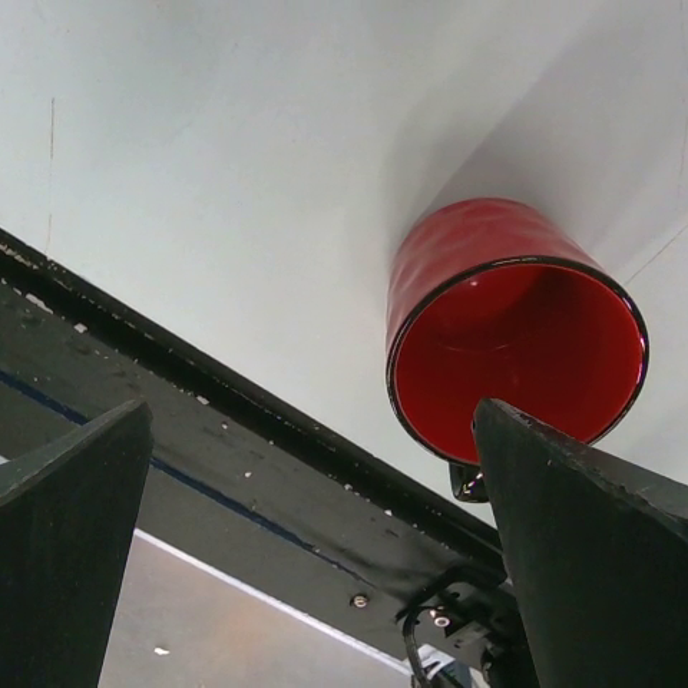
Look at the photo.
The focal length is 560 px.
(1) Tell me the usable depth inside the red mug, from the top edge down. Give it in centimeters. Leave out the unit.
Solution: 8.0
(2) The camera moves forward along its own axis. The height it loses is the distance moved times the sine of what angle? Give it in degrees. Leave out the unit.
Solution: 60
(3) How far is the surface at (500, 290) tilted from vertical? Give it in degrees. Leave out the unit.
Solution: 86
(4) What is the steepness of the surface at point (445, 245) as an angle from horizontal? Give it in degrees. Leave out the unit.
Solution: 87
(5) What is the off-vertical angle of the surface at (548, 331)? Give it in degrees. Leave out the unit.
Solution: 9
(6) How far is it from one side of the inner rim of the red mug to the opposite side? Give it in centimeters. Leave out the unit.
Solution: 8.1
